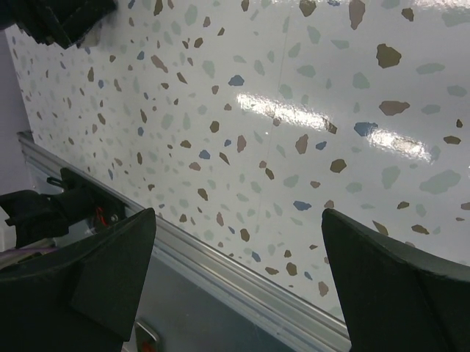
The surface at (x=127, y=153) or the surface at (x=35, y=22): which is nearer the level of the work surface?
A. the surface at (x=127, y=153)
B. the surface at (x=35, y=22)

A

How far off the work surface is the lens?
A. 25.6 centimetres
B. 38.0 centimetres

A

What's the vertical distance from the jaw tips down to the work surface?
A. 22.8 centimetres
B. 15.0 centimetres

B

